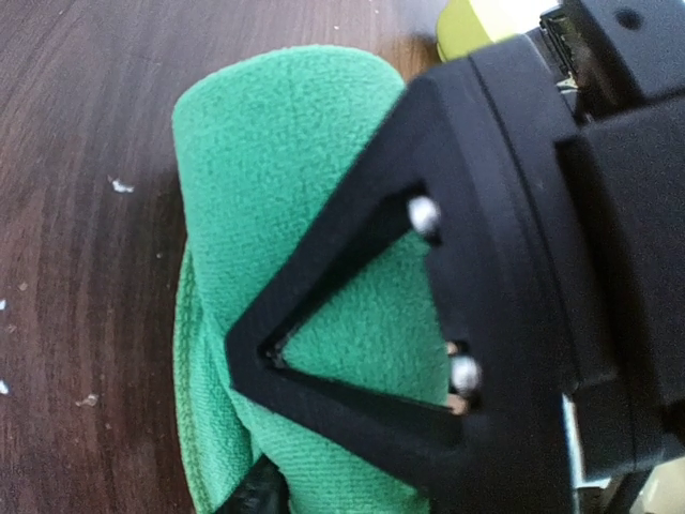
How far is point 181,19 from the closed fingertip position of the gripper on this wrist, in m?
0.164

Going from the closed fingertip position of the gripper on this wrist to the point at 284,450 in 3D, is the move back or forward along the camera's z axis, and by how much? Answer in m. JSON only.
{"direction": "back", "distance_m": 0.019}

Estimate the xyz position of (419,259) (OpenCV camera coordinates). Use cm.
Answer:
(1.4, -0.2, 7.3)

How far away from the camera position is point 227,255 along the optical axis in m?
0.077

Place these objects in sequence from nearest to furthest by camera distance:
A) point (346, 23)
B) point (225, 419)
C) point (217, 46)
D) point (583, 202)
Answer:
point (583, 202) < point (225, 419) < point (217, 46) < point (346, 23)

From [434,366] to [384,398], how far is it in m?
0.017

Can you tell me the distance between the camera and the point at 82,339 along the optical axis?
0.076 metres

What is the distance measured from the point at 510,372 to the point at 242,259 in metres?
0.059

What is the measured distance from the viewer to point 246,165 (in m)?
0.074

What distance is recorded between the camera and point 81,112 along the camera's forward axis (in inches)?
3.19

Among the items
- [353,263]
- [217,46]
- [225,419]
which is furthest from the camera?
[217,46]

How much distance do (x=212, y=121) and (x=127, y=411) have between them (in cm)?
7.9

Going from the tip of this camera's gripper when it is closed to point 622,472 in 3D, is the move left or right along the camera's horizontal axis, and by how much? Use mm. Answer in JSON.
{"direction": "right", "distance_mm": 38}

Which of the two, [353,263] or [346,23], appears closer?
[353,263]

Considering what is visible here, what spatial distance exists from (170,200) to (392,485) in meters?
0.099

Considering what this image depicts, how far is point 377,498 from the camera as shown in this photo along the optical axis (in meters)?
0.071

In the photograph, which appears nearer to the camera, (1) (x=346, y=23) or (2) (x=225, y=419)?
(2) (x=225, y=419)

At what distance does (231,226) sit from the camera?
7.6 cm

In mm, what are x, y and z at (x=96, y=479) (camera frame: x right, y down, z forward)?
(-69, 57, 69)

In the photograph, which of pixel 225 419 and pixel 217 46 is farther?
pixel 217 46

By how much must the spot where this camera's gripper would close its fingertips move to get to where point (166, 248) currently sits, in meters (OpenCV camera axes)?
(-0.055, -0.058, 0.003)

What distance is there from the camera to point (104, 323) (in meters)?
0.081

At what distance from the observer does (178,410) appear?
0.281 ft

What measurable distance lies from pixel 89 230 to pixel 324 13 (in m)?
0.161

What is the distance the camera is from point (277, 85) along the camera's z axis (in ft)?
0.232

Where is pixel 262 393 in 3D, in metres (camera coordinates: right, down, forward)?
(-0.019, 0.027, 0.074)
